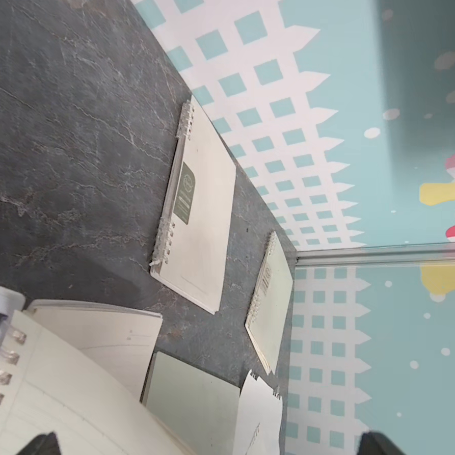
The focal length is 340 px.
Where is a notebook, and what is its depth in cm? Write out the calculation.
Pixel: (195, 215)
Edge pixels: (183, 295), (211, 124)
Apparent span = √((211 − 183)² + (295 − 124)²) = 173 px
True span ≈ 21.8 cm
Distance = focal length × true span ÷ apparent span = 340 × 21.8 ÷ 173 = 42.8 cm
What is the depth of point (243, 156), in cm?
58.6
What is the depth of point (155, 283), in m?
0.358
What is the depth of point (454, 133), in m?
0.479
